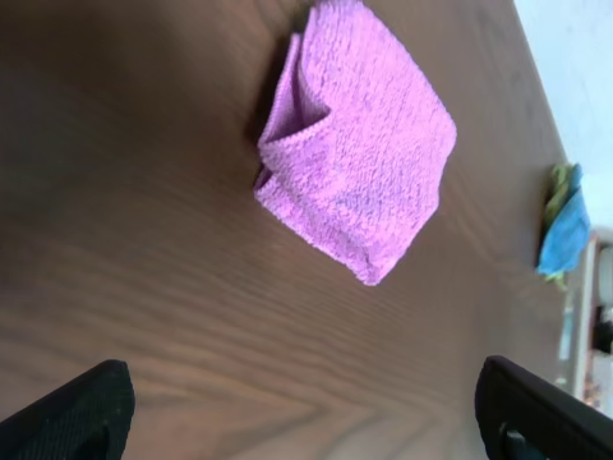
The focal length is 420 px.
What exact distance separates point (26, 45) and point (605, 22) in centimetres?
70.0

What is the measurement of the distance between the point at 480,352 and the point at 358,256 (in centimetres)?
32.2

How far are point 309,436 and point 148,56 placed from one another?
0.23m

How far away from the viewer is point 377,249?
0.24 meters

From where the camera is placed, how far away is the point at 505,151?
544 millimetres

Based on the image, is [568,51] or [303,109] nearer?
[303,109]

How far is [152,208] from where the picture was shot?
0.574 ft

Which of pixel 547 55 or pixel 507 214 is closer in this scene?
pixel 507 214

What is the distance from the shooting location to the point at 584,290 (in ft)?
3.73

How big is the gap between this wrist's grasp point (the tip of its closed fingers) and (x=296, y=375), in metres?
0.16

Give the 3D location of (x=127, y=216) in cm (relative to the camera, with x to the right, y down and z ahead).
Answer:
(-7.3, -0.5, 16.7)

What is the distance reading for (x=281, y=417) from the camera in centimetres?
24.0

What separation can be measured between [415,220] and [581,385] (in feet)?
3.64

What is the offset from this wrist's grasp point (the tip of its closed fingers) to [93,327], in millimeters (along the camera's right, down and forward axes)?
(-79, 4, 63)

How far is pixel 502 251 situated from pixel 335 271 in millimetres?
364

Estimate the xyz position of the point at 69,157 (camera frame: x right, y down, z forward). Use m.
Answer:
(-0.087, -0.026, 0.149)

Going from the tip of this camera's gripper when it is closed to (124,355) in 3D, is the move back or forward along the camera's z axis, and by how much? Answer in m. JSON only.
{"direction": "forward", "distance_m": 0.073}

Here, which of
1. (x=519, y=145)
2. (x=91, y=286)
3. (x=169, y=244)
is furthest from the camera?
(x=519, y=145)

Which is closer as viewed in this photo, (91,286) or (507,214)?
(91,286)

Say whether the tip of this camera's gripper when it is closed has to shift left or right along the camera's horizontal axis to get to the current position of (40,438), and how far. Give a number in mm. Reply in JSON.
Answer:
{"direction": "left", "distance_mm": 42}

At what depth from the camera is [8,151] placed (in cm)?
13.5

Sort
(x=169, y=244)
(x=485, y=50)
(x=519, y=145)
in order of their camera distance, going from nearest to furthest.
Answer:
1. (x=169, y=244)
2. (x=485, y=50)
3. (x=519, y=145)

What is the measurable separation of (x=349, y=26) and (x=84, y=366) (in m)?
0.20

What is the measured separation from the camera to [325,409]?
27.1 centimetres

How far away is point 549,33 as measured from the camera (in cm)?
60.0

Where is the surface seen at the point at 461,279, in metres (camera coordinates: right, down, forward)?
(0.165, 0.052, 0.444)

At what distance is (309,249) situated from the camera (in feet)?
0.83
